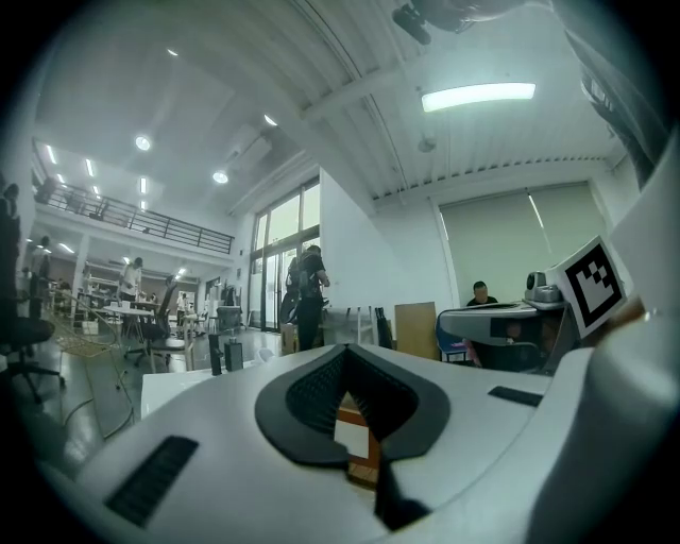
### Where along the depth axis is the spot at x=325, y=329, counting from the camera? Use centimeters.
282.8 cm

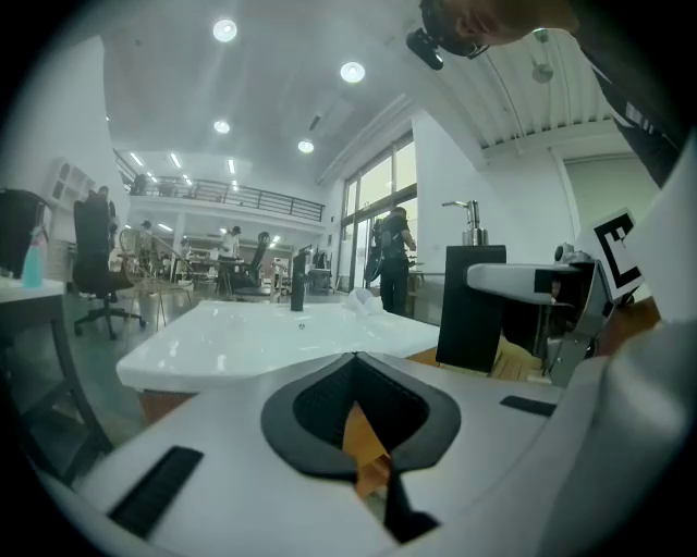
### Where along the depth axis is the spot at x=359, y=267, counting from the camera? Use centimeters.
487.6 cm

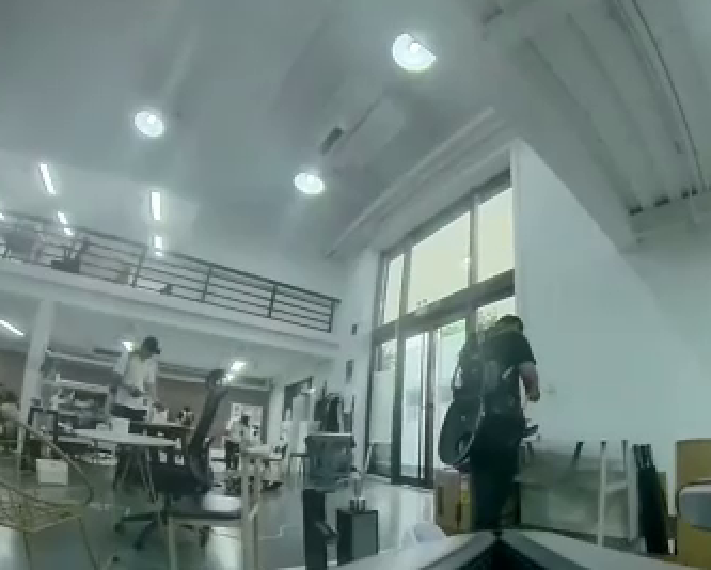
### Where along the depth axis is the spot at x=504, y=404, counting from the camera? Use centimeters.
165.7 cm

